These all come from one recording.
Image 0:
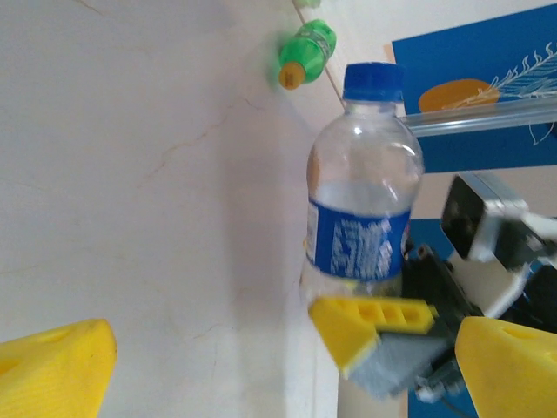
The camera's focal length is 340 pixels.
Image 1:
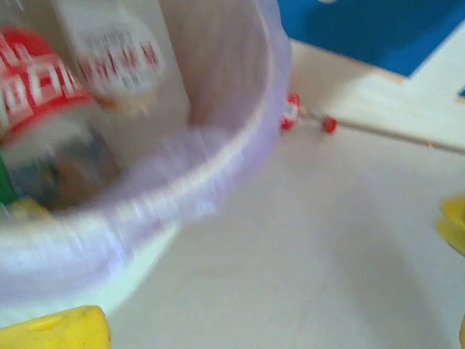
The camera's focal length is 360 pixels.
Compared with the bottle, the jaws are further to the right in the image.
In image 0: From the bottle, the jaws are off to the left as seen in the photo.
